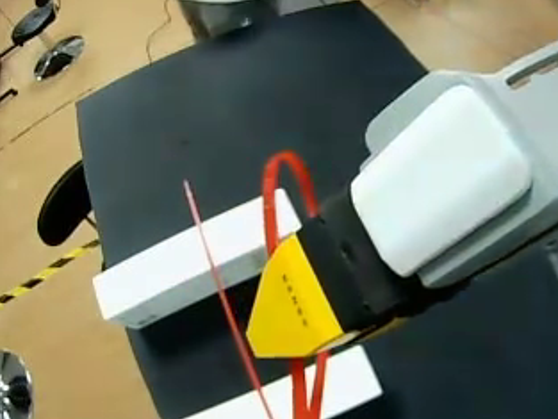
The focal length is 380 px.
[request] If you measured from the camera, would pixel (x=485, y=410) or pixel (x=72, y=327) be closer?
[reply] Pixel (x=485, y=410)
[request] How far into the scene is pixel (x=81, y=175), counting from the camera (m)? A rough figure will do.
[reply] Approx. 0.8 meters
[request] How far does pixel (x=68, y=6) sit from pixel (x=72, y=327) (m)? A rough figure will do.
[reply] Approx. 2.5 meters
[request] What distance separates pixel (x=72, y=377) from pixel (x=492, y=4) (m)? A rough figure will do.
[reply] Approx. 3.1 meters
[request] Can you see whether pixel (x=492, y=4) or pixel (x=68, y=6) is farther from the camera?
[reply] Pixel (x=68, y=6)
